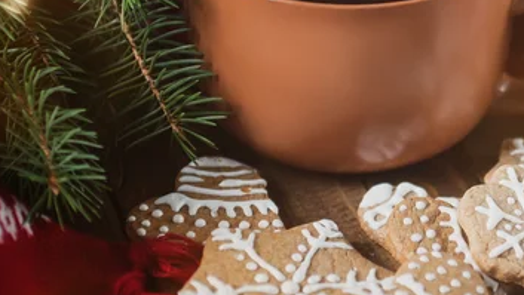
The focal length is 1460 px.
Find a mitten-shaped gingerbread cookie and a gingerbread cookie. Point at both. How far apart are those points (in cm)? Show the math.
Mitten-shaped gingerbread cookie: at (208, 202), depth ≈ 45.8 cm
Gingerbread cookie: at (276, 289), depth ≈ 42.8 cm
Gap in the image plane ≈ 3.4 cm
Depth gap = 45.8 − 42.8 = 3.0 cm
Straight-line distance = √(gap in the image plane² + depth gap²) = √(3.4² + 3.0²) = 4.5 cm
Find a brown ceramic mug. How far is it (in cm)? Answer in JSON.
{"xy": [376, 45], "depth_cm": 43.7}
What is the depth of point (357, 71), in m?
0.442
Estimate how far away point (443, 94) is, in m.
0.459
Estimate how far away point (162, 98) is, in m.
0.459
